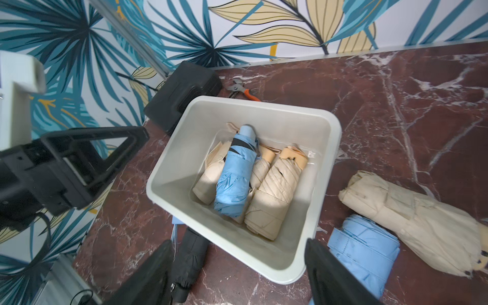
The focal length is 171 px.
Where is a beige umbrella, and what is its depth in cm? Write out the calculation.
Location: (409, 224)
Opposite edges: (402, 241), (433, 198)
Span in the image = √((433 − 402)² + (241 − 198)²) = 53 px
Actual span ≈ 7.1 cm
Depth = focal length × actual span ÷ span in the image = 171 × 7.1 ÷ 53 = 22.9 cm
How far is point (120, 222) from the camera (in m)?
0.517
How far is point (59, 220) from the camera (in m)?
0.553
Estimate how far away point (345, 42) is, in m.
0.443
